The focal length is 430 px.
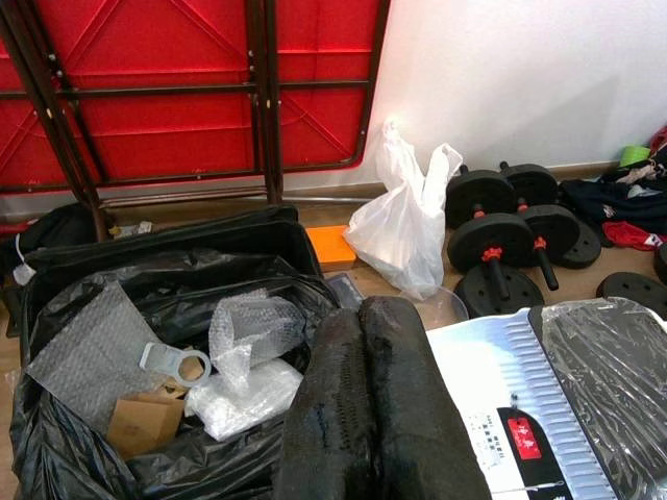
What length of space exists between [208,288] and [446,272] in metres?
0.61

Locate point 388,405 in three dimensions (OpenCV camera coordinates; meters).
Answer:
(0.008, 0.024, 0.066)

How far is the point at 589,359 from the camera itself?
0.33 meters

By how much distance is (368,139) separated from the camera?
3.551 feet

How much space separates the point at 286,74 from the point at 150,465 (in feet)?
2.33

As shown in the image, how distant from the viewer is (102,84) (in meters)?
0.77

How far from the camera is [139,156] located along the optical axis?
35.24 inches

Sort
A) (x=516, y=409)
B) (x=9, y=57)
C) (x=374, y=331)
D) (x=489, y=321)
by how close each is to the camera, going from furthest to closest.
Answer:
(x=9, y=57), (x=489, y=321), (x=516, y=409), (x=374, y=331)

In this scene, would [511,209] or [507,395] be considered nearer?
[507,395]

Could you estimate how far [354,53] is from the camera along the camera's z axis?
0.84 meters

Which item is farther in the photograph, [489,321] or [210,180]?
[210,180]

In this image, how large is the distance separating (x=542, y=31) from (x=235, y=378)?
1.00 meters

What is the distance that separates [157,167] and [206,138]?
0.430 ft

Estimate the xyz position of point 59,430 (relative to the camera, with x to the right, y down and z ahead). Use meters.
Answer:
(-0.364, 0.237, 0.547)

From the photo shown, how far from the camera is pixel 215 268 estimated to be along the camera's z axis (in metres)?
0.71

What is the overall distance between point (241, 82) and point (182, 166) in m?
0.24

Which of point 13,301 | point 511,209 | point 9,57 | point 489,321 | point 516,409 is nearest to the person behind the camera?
point 516,409

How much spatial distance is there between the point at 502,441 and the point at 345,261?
2.454 ft

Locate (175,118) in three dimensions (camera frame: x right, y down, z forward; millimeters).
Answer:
(-330, -264, 849)

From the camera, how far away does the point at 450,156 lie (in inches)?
38.06

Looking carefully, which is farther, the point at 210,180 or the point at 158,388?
the point at 210,180

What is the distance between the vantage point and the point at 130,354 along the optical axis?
667mm

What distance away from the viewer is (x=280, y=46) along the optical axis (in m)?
0.80
